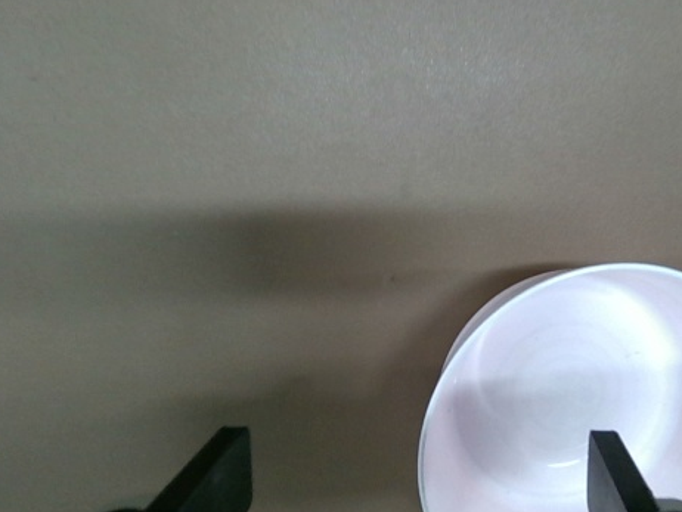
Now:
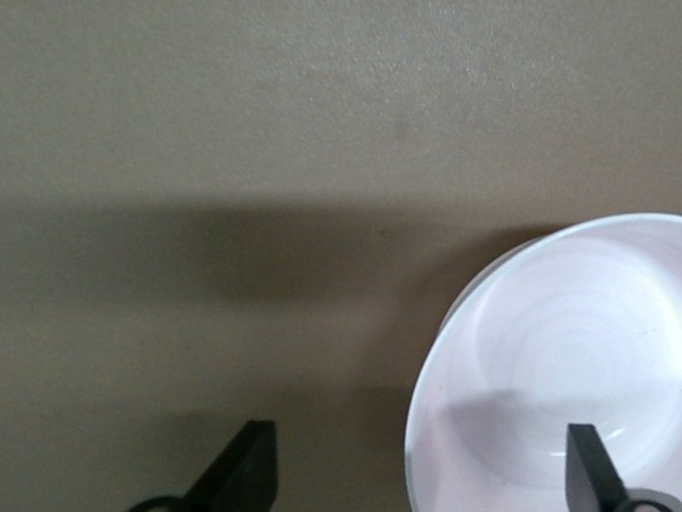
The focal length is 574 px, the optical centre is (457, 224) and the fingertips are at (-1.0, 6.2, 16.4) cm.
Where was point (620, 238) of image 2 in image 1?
[606, 277]
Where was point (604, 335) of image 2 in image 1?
[593, 359]
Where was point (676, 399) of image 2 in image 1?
[660, 412]
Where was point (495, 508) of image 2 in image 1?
out of view
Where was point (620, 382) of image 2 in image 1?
[609, 400]
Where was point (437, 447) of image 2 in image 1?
[447, 463]
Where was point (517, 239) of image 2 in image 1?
[514, 278]
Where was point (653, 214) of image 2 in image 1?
[633, 264]
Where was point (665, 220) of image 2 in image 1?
[643, 269]
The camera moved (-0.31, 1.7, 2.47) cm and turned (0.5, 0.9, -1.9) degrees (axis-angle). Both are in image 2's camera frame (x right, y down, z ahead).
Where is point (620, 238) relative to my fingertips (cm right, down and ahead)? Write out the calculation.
Same point in image 1: (606, 277)
Lens distortion: small
Corrected for the turn = (606, 277) rotated by (-0.5, -0.9, 1.9) degrees = (595, 287)
Shift in y = 287 − 238 = 49 px
Pixels from centre = 287 − 224 = 63 px
Depth = (focal length × move down − pixels from centre × move ahead) / shift = (574 × 1.7 − 63 × 2.47) / 49 = (975.8 − 155.61) / 49 = 820.19 / 49 = 16.7 cm
Right of the camera = (x − centre x) × depth / focal length = (620 − 457) × 16.7 / 574 = 4.7 cm
Down from the camera = (y − centre y) × depth / focal length = (238 − 224) × 16.7 / 574 = 0.4 cm
Offset = (right, down, depth) − fingertips = (4.7, 0.4, 16.7) − (-1.0, 6.2, 16.4) = (5.7, -5.8, 0.3) cm
Between the fingers? no
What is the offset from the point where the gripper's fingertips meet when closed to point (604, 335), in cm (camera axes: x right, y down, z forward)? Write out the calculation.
Same point in image 1: (593, 359)
Lens distortion: small
Corrected for the turn = (593, 359) rotated by (-0.5, -0.9, 1.9) degrees = (579, 368)
Shift in y = 368 − 335 = 33 px
Pixels from centre = 368 − 224 = 144 px
Depth = (focal length × move down − pixels from centre × move ahead) / shift = (574 × 1.7 − 144 × 2.47) / 33 = (975.8 − 355.68) / 33 = 620.12 / 33 = 18.8 cm
Right of the camera = (x − centre x) × depth / focal length = (604 − 457) × 18.8 / 574 = 4.8 cm
Down from the camera = (y − centre y) × depth / focal length = (335 − 224) × 18.8 / 574 = 3.6 cm
Offset = (right, down, depth) − fingertips = (4.8, 3.6, 18.8) − (-1.0, 6.2, 16.4) = (5.8, -2.6, 2.4) cm
Between the fingers? no
